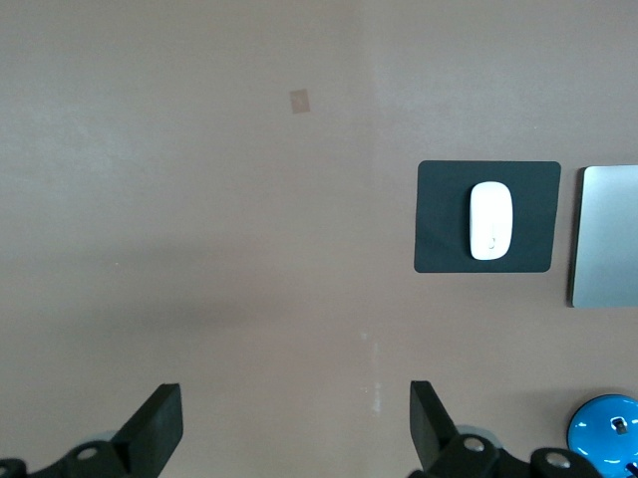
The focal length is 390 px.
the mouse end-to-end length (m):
0.110
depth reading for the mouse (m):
0.533
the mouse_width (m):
0.060
